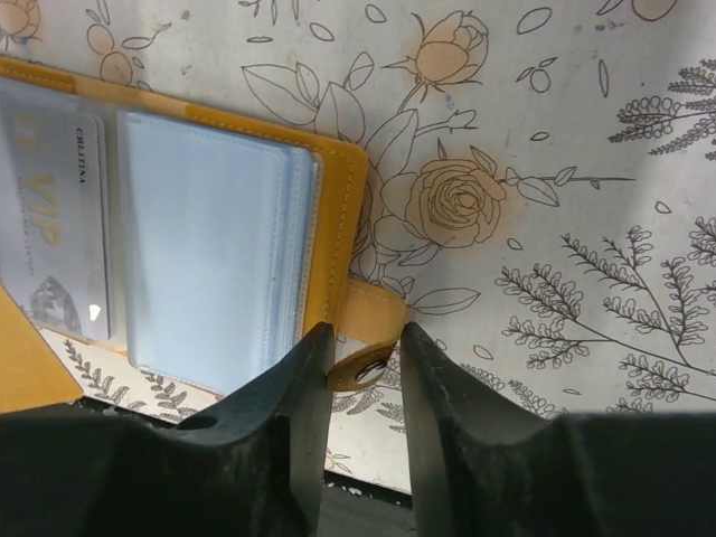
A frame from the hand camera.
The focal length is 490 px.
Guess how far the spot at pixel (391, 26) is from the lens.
125 mm
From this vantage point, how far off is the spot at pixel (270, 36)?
136 mm
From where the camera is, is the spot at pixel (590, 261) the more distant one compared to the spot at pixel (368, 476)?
no
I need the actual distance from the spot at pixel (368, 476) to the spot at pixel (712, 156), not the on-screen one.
152 mm
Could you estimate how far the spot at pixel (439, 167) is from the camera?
135 mm
